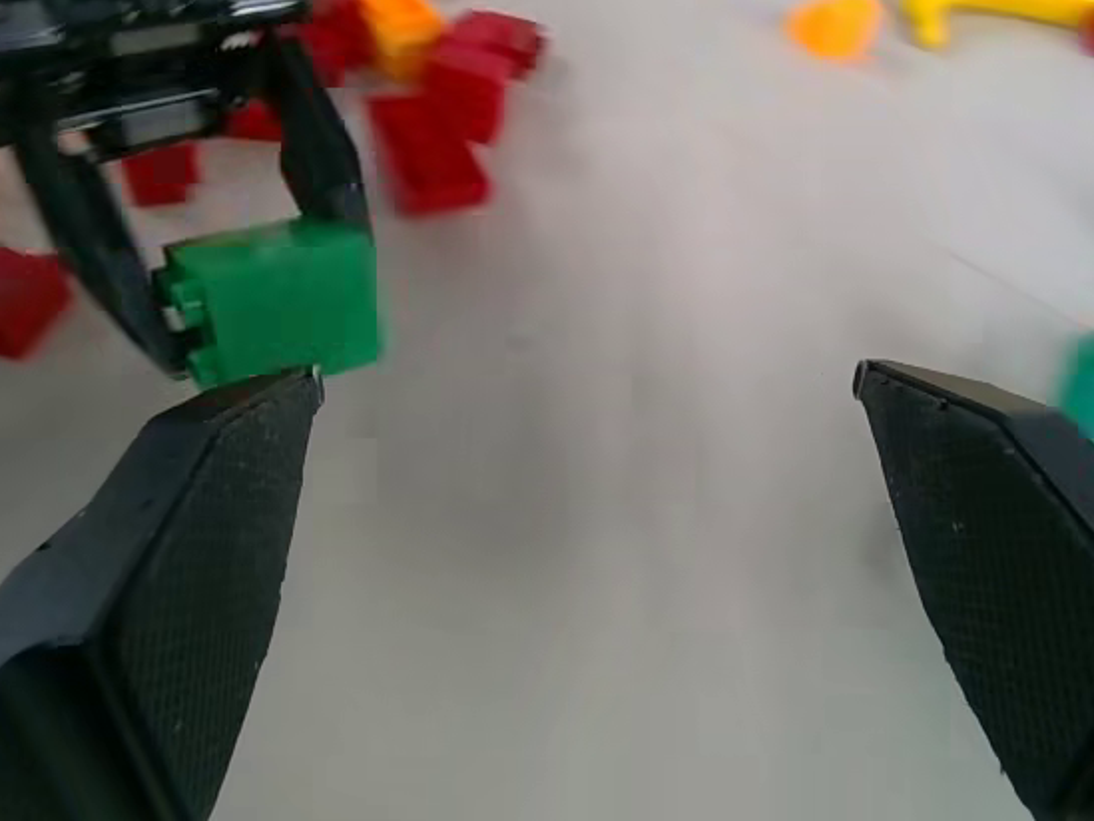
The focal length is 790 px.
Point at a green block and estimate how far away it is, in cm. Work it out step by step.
Location: (273, 297)
Edges: (177, 311), (375, 290)
Span in the image = √((375 - 177)² + (311 - 290)²) = 199 px
Real span ≈ 4.3 cm
Depth = focal length · real span / span in the image = 790 · 4.3 / 199 = 17.1 cm
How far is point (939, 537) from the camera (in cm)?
8.2
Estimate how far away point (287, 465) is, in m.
0.091
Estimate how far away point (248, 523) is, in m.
0.078
